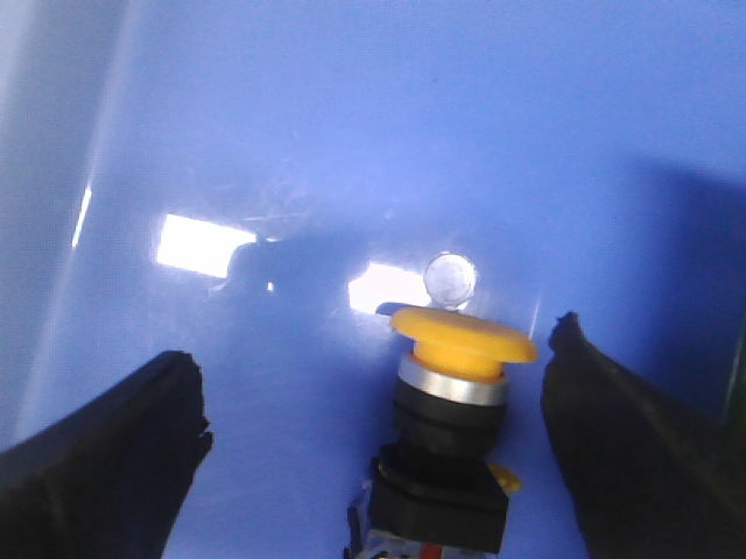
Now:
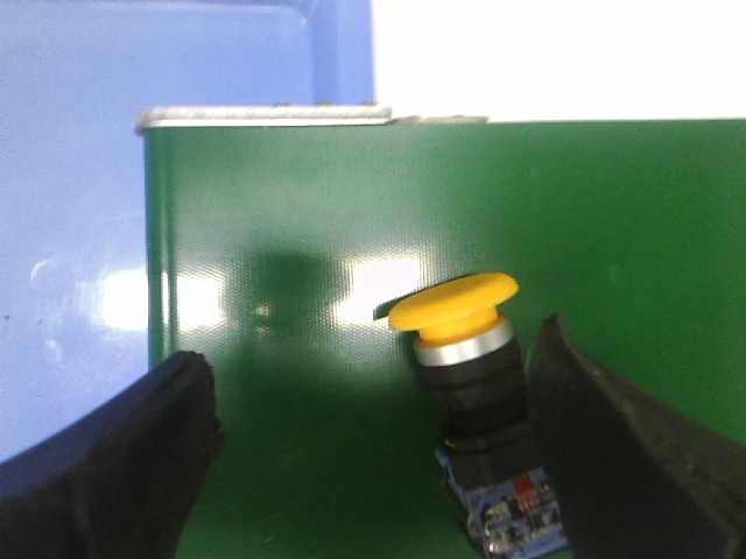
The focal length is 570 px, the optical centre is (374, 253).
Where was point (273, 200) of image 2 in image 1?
out of view
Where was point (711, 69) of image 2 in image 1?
out of view
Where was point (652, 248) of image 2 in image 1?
out of view
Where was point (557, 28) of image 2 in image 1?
out of view
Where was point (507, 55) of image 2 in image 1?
out of view
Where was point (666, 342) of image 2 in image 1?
out of view
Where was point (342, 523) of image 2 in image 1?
out of view
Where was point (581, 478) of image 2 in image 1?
on the gripper
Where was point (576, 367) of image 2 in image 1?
on the gripper
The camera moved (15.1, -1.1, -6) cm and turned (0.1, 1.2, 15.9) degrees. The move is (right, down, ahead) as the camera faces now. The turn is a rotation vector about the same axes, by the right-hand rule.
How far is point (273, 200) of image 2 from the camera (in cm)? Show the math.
In image 1: out of view, so can't triangulate
Depth by eye ~ 18.3 cm
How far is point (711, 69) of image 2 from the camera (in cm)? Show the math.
In image 1: out of view, so can't triangulate
Depth by eye ~ 27.1 cm
